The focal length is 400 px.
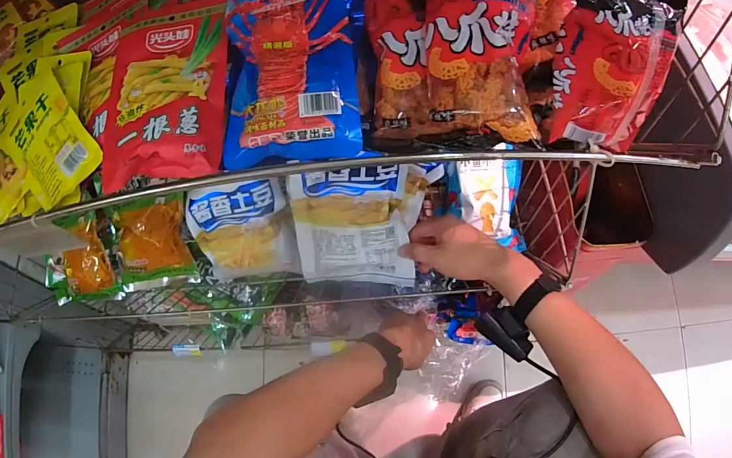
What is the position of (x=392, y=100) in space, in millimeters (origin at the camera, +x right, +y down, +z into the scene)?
(22, -111, 333)

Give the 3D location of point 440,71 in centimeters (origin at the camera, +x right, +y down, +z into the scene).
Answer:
(5.4, -12.0, 28.3)

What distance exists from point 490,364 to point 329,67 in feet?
2.654

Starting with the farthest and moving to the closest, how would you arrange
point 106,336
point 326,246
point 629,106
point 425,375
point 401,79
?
1. point 106,336
2. point 425,375
3. point 326,246
4. point 401,79
5. point 629,106

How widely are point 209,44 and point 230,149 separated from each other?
0.157 meters

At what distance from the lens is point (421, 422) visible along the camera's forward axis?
0.867 meters

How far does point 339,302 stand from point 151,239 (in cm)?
34.8

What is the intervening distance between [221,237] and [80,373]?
27.75 inches

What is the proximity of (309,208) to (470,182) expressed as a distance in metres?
0.239

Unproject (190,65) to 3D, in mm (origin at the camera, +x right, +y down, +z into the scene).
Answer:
(-191, -183, 383)

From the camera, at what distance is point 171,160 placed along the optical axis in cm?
36.0

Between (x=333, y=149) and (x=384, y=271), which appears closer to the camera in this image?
(x=333, y=149)

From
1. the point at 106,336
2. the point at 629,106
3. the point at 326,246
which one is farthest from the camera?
the point at 106,336

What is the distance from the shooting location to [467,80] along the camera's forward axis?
0.943 feet

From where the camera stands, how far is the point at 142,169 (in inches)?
13.89

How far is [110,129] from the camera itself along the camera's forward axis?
1.170ft

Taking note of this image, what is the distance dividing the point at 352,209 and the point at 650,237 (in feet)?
1.484

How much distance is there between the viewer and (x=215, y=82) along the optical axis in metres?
0.390

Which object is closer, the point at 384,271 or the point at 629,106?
the point at 629,106

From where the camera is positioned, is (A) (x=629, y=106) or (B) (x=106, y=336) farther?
(B) (x=106, y=336)

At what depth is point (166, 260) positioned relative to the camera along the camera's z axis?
619 millimetres

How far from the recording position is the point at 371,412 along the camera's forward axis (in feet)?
2.940

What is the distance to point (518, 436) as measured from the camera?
0.374m
